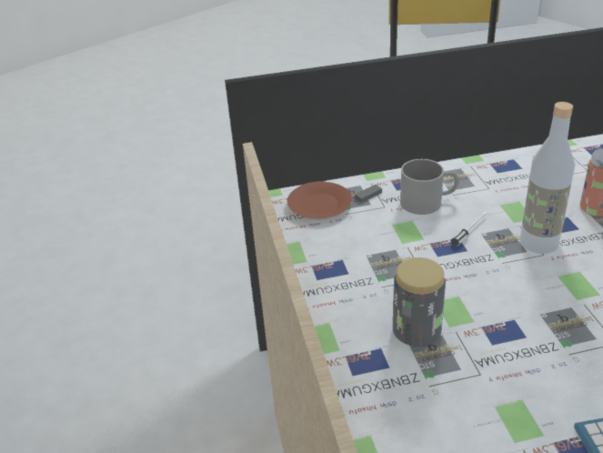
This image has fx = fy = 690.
[request] Need depth of the block located at (x=368, y=193) from the camera.
[reply] 1.52 metres.
[request] What distance is the surface at (x=540, y=156) from the camera at?
[reply] 1.25 metres.
[request] What is the Euclidean distance between the jar located at (x=602, y=182) and the surface at (x=540, y=156)?
[reply] 0.22 metres.
[request] what is distance of the mug located at (x=424, y=192) to the camera
[reply] 1.43 metres.
[request] Who's closer to the camera, the surface at (x=288, y=182) or the jar located at (x=602, y=182)?
[reply] The jar located at (x=602, y=182).
[request] From where the camera stands, is the surface at (x=590, y=420) or the screwdriver located at (x=464, y=233) closer?
[reply] The surface at (x=590, y=420).
[request] How far into the scene is the surface at (x=532, y=244), counting from the camera?
[reply] 1.34 metres.
[request] From the camera's viewpoint, is the surface at (x=531, y=207) closer in than the surface at (x=422, y=310)?
[reply] Nope.
